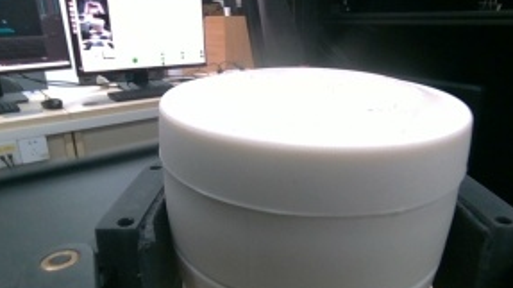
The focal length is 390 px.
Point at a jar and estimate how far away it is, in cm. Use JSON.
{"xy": [313, 219], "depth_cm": 5.8}
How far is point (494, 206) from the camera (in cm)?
7.6
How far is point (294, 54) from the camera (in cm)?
155.5
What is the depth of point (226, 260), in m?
0.065
